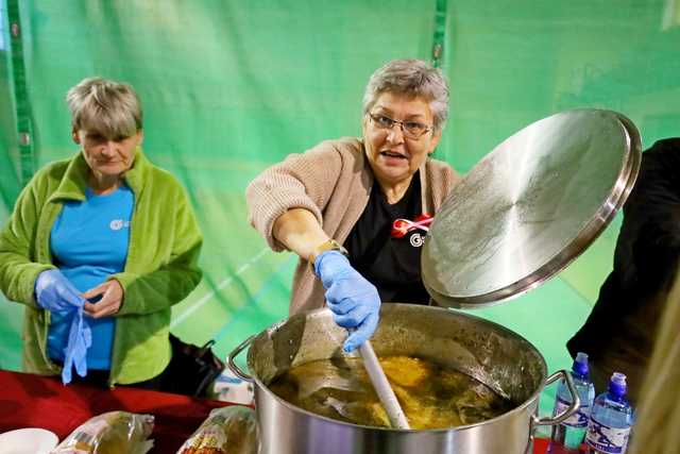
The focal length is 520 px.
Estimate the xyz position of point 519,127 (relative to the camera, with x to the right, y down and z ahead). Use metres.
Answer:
(0.68, -0.38, 1.97)

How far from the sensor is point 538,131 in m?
1.09

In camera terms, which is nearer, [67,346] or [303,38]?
[67,346]

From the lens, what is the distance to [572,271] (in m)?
2.04

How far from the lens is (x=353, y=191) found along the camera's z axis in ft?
4.56

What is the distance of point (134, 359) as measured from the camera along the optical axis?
1667 mm

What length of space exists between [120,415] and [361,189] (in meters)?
0.77

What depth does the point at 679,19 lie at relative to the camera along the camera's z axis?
5.66 ft

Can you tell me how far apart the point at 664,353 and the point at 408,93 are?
990mm

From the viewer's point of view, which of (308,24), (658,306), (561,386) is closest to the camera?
(561,386)

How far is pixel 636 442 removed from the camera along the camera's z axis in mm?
448

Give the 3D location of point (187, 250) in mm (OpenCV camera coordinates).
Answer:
(-511, 78, 1745)

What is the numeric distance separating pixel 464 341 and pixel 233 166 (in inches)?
58.0

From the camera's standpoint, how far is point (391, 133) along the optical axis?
132 cm

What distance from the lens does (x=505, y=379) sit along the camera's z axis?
99 centimetres

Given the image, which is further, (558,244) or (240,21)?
(240,21)

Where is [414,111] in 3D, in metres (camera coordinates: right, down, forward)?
(0.19, -0.29, 1.32)

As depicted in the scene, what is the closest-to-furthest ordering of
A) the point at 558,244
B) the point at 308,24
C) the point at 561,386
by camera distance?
1. the point at 558,244
2. the point at 561,386
3. the point at 308,24

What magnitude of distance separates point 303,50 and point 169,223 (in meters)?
0.86

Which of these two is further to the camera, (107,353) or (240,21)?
(240,21)

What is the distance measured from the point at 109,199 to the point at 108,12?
2.91ft

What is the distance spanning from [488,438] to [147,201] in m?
1.38

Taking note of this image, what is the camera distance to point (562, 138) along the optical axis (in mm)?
1006
